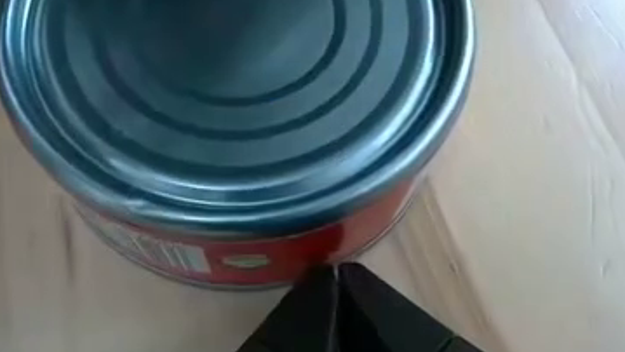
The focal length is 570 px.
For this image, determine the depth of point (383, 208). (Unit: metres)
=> 0.086 metres
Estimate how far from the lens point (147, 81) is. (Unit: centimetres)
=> 7.9 centimetres
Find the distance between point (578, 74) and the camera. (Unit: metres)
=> 0.120 metres
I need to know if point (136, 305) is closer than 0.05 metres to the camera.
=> no
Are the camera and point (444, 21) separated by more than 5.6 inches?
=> no
